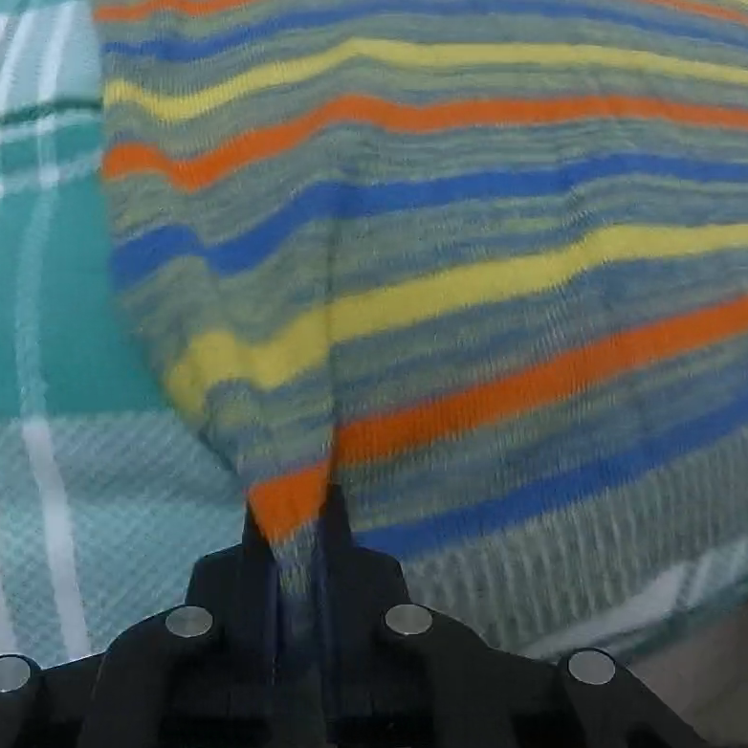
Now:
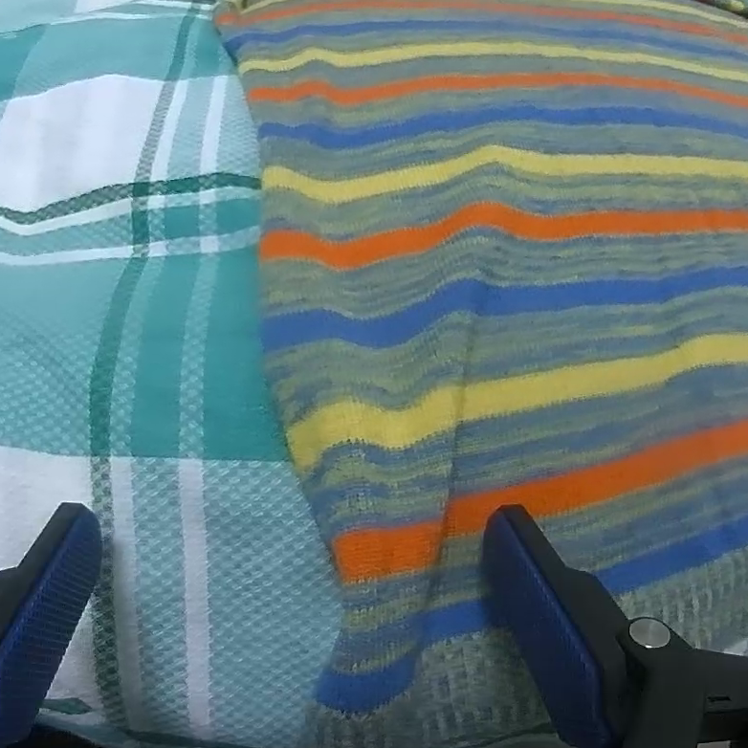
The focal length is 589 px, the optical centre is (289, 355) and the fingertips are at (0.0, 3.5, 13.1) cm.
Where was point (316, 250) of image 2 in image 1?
[164, 166]
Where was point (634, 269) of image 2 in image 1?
[526, 159]
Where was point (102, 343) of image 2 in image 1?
out of view
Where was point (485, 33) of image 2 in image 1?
out of view
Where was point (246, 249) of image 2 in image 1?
[87, 176]
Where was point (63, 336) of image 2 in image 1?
out of view
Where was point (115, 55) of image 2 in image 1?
out of view
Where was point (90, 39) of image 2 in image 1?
out of view
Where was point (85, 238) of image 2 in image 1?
out of view
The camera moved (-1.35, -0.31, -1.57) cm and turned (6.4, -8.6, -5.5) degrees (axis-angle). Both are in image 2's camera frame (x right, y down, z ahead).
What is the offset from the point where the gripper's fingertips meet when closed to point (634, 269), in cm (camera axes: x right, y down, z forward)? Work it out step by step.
Match in image 1: (526, 159)
Lens distortion: too large to triangulate
Estimated depth ≈ 14.6 cm
Right of the camera ≈ 9.8 cm
Down from the camera ≈ -2.5 cm
From the fingertips = (right, down, depth) - fingertips = (9.8, -2.5, 14.6) - (0.0, 3.5, 13.1) = (9.8, -6.0, 1.5) cm
Between the fingers? no
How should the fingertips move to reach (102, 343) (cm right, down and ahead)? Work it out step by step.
Match in image 1: out of view, so can't triangulate
Estimated depth ≈ 14.5 cm
Right of the camera ≈ -4.8 cm
Down from the camera ≈ -0.3 cm
From the fingertips = (right, down, depth) - fingertips = (-4.8, -0.3, 14.5) - (0.0, 3.5, 13.1) = (-4.8, -3.8, 1.4) cm
Between the fingers? no
